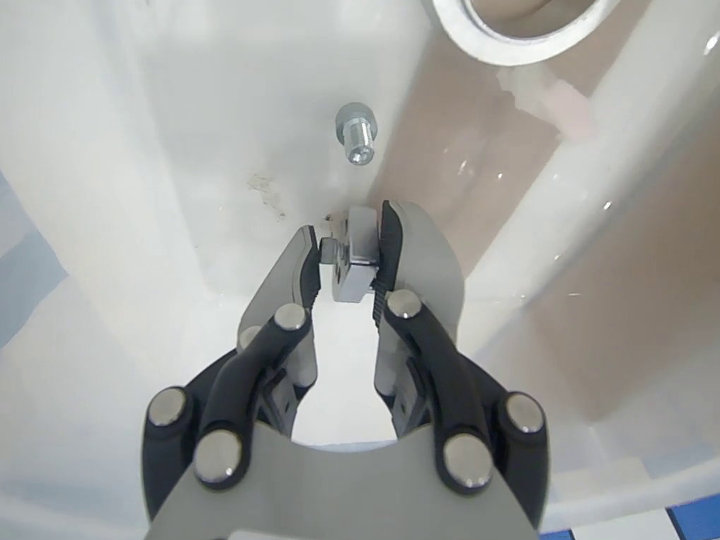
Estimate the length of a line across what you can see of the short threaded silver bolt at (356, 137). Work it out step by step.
Real size ≈ 2.0 cm
Edge pixels: (355, 102), (358, 165)
Size in pixels = √((358 − 355)² + (165 − 102)²) = 63 px
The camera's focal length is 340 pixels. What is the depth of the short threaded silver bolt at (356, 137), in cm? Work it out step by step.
Distance from the camera = focal length × real size ÷ size in pixels = 340 × 2.0 ÷ 63 = 10.8 cm
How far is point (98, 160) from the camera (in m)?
0.108
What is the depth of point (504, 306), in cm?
19.5
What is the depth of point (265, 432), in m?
0.063
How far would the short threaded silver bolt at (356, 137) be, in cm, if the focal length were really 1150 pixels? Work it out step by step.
Distance from the camera = focal length × real size ÷ size in pixels = 1150 × 2.0 ÷ 63 = 36.5 cm
